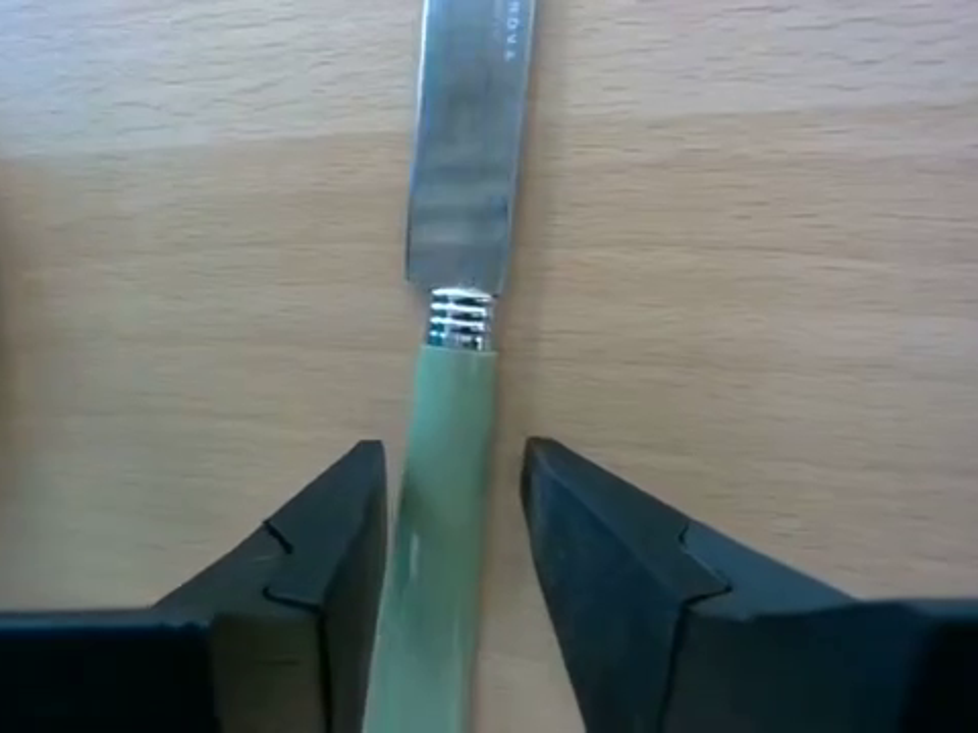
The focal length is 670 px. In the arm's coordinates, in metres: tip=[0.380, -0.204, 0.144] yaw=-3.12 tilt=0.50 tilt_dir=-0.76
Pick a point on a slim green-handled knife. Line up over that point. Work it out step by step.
Slim green-handled knife: at (475, 29)
Spot straight below the gripper: (470, 477)
Offset right in the image ≈ 0.001 m
Offset up in the image ≈ 0.074 m
Image right, in the arm's axes = (cos(yaw), sin(yaw)) = (cos(-3.12), sin(-3.12)) = (-1.000, -0.022)
Image up, in the arm's axes = (-sin(yaw), cos(yaw)) = (0.022, -1.000)
Move = offset right · image right + offset up · image up = 0.001 · (-1.000, -0.022) + 0.074 · (0.022, -1.000) = (0.001, -0.074) m
Goal = tip + move = (0.380, -0.204) + (0.001, -0.074) = (0.381, -0.278) m
Distance to move = √(0.001² + (-0.074)²) = 0.074 m
Already lined up (within 0.02 m)? 0.074 ≥ 0.02, so no
